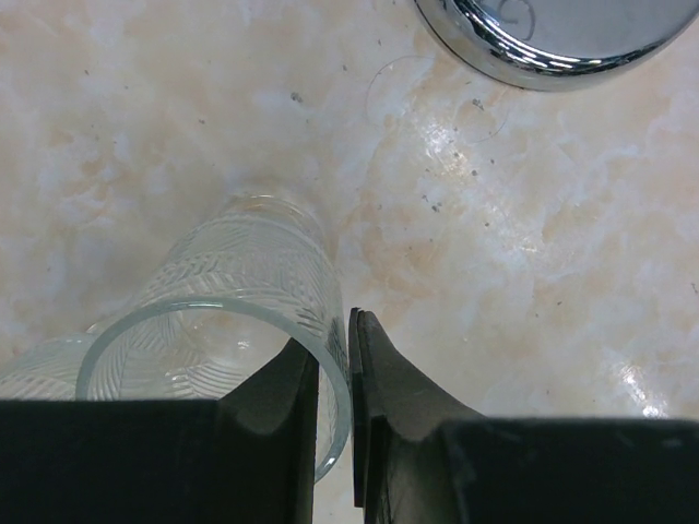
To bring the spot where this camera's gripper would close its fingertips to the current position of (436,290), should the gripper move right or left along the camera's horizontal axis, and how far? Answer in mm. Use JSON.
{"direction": "right", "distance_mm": 46}

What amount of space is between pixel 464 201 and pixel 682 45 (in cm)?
12.5

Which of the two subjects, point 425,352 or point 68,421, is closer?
point 68,421

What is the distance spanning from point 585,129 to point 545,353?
113mm

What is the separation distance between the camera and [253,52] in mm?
210

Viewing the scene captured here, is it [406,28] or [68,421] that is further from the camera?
[406,28]

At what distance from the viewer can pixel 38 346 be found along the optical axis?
22.5 cm

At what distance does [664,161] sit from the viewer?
9.11 inches

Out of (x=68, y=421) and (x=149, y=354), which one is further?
(x=149, y=354)

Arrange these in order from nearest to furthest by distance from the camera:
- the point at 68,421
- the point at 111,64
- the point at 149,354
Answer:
the point at 68,421
the point at 149,354
the point at 111,64

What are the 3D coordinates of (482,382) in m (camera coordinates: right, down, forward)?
(0.069, 0.062, 0.245)

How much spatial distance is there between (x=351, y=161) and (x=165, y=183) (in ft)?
0.28

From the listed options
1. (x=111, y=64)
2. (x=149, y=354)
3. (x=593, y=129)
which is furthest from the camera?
(x=593, y=129)

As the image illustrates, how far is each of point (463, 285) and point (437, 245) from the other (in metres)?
0.03

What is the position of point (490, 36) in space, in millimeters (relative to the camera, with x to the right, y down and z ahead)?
(60, -96, 200)

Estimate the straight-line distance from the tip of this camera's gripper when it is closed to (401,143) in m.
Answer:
0.11

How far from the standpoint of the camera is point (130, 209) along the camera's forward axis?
0.22 metres

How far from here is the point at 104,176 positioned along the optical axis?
214 mm

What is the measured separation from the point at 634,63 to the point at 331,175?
14.7 centimetres

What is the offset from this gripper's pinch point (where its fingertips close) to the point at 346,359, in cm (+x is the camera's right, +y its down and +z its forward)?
(0.2, 0.7, -2.3)

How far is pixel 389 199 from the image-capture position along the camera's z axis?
225 mm

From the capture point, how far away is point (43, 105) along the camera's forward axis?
0.678 ft

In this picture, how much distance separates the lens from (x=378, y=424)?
0.228ft

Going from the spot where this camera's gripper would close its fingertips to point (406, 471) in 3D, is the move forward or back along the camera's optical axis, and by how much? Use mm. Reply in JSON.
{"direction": "back", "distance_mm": 97}

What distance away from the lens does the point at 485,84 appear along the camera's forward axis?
219 mm

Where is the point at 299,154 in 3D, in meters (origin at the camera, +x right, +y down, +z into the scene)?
(-0.023, -0.050, 0.219)

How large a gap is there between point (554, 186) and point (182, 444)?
23.2 centimetres
